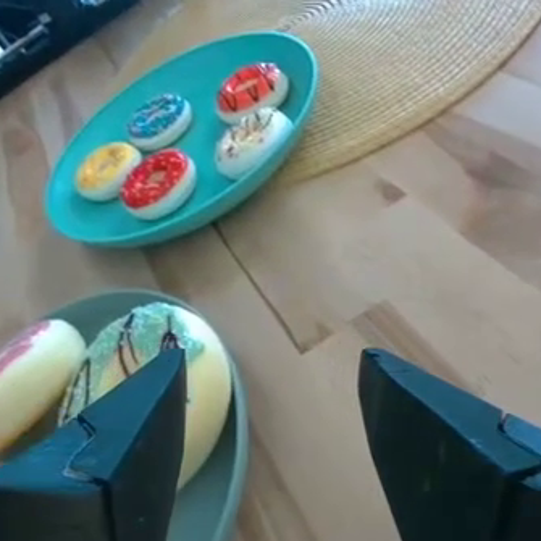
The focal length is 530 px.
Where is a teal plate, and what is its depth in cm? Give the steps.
Location: (94, 223)
Endpoints: (59, 228), (314, 58)
Size in the image = sqrt((314 - 59)^2 + (228 - 58)^2) = 306 px
Actual size: about 19.4 cm
Depth = focal length * actual size / size in the image = 530 * 19.4 / 306 = 33.6 cm
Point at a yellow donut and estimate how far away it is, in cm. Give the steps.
Location: (109, 163)
Endpoints: (86, 198), (125, 142)
Size in the image = sqrt((125 - 86)^2 + (198 - 142)^2) = 68 px
Actual size: about 4.8 cm
Depth = focal length * actual size / size in the image = 530 * 4.8 / 68 = 37.4 cm
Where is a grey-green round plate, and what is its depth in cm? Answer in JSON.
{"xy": [209, 498], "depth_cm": 20.1}
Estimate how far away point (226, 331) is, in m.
0.26
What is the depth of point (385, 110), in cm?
30.1
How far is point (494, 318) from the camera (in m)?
0.20
